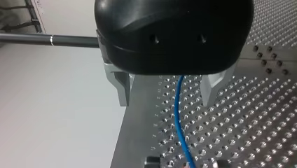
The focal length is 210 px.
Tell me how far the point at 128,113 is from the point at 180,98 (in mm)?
90

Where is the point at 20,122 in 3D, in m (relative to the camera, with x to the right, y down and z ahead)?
(-0.740, 0.183, 1.214)

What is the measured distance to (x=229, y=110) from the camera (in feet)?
1.08

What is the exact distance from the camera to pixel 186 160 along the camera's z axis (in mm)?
265

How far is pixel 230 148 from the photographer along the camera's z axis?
27.8cm

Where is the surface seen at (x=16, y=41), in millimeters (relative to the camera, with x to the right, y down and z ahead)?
(-370, -135, 588)

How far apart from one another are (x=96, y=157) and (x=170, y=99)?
2.566ft

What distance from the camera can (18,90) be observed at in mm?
1436

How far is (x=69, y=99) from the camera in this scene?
1.34 m

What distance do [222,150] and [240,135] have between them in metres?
0.04

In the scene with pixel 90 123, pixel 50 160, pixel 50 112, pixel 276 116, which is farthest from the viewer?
pixel 50 112

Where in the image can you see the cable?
(176, 115)

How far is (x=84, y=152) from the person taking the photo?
103.2 centimetres

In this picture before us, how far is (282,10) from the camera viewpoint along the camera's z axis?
667 mm

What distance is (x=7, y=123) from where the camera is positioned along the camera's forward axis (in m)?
1.21

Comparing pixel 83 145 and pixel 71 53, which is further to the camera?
pixel 71 53

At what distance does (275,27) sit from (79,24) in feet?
4.93

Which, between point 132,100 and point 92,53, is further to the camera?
point 92,53
